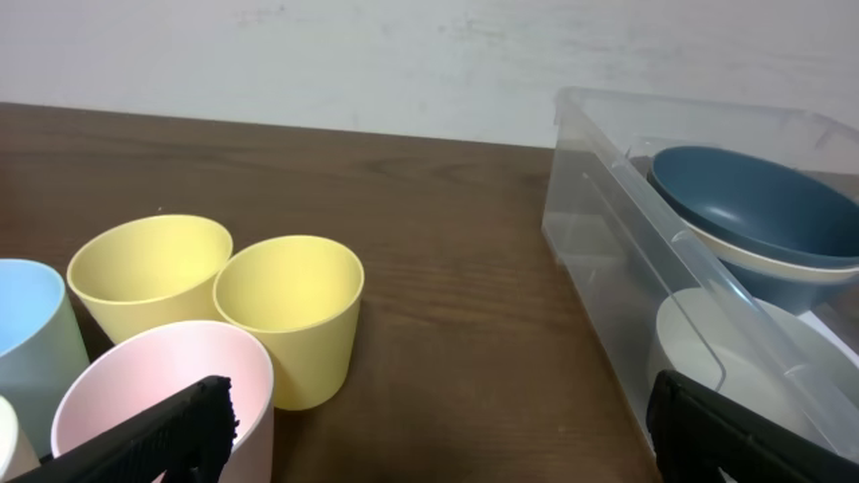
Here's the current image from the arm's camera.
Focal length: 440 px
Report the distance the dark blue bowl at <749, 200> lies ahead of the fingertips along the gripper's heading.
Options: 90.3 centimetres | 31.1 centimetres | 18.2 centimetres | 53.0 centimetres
31.1 centimetres
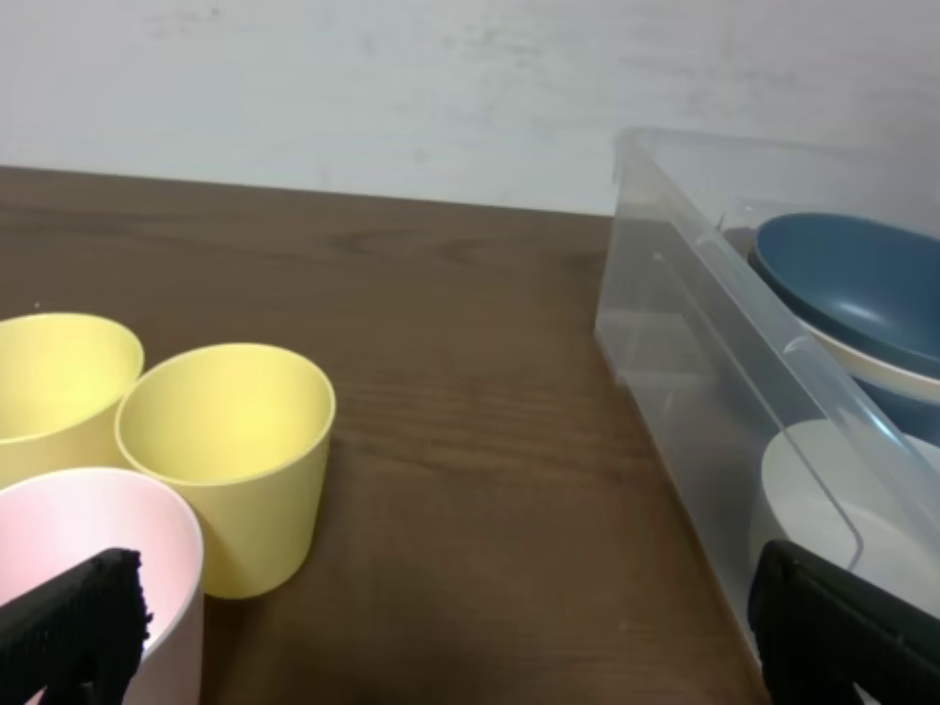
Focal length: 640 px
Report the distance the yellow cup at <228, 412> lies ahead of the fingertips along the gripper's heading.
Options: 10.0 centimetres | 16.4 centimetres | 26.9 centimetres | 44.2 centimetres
16.4 centimetres
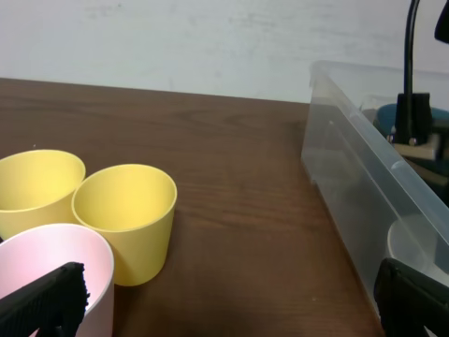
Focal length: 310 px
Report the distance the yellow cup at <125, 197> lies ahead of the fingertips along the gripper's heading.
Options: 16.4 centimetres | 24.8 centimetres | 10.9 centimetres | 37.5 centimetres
16.4 centimetres
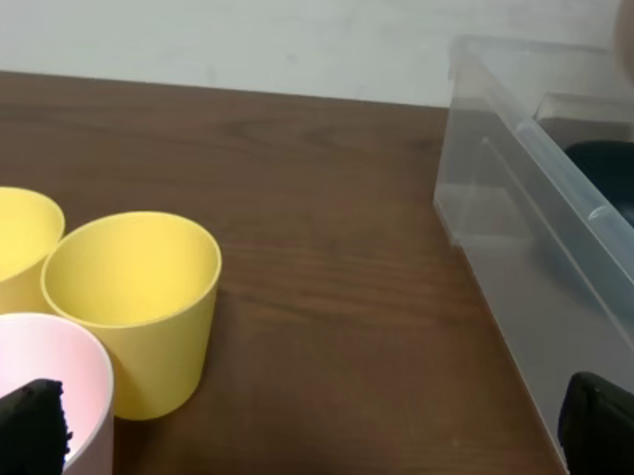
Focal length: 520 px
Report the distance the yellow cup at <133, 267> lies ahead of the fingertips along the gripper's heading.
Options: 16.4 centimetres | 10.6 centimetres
16.4 centimetres
